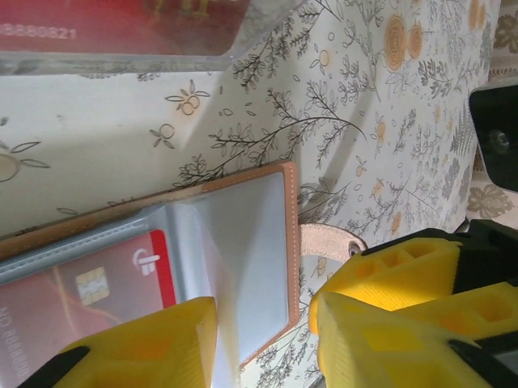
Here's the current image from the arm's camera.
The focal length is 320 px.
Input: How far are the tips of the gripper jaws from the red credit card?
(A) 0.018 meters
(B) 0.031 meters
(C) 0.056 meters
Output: C
